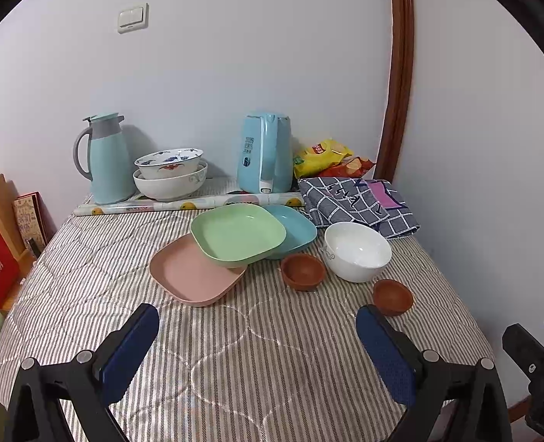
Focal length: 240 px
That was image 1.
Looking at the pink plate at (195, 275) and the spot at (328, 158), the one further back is the spot at (328, 158).
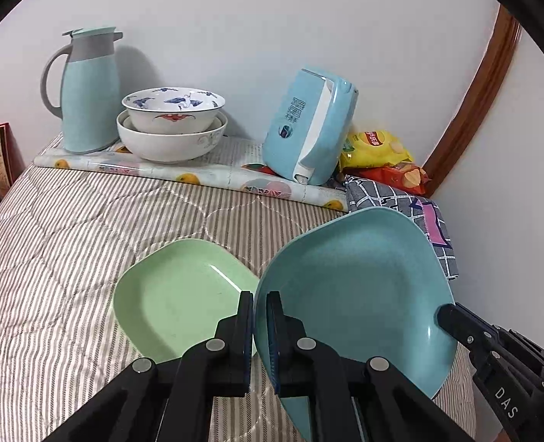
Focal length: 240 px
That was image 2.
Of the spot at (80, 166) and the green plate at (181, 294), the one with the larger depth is the spot at (80, 166).
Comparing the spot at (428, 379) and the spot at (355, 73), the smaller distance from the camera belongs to the spot at (428, 379).
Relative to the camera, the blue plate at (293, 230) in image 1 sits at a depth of 19 inches.
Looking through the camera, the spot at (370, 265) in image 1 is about 15 inches away.
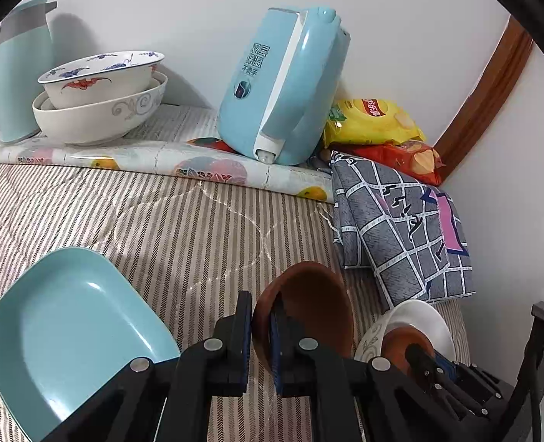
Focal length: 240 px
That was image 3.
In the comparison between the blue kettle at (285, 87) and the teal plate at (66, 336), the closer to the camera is the teal plate.
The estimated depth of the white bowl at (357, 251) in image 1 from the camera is 16 inches.
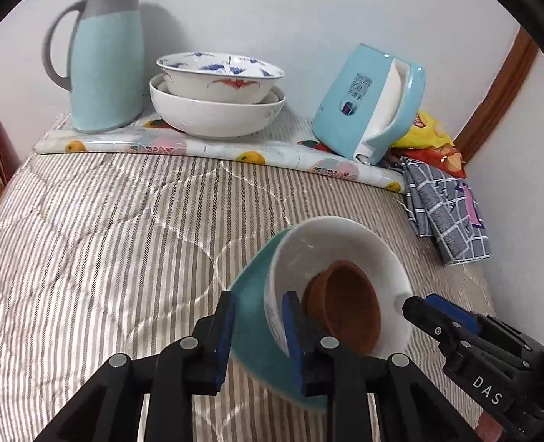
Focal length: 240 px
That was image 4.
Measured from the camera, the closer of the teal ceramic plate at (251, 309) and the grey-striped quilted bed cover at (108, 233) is the teal ceramic plate.
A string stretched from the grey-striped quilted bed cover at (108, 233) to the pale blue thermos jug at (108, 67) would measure 9 inches.
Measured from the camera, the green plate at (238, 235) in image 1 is 16 inches away.
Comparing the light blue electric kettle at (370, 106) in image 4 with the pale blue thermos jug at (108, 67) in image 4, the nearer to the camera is the pale blue thermos jug.
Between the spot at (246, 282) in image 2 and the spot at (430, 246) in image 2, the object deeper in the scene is the spot at (246, 282) in image 2.
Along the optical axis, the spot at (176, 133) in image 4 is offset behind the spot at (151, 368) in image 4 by 9 inches.
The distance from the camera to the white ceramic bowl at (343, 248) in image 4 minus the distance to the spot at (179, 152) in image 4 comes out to -3 inches.
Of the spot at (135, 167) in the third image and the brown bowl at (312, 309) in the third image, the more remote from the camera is the spot at (135, 167) in the third image.
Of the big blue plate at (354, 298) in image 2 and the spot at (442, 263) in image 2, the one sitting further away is the spot at (442, 263) in image 2.
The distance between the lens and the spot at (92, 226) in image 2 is 10 inches.
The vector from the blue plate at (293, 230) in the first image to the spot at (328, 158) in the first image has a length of 10 inches.
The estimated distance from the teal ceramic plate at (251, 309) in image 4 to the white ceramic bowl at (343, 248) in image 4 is 3 inches.
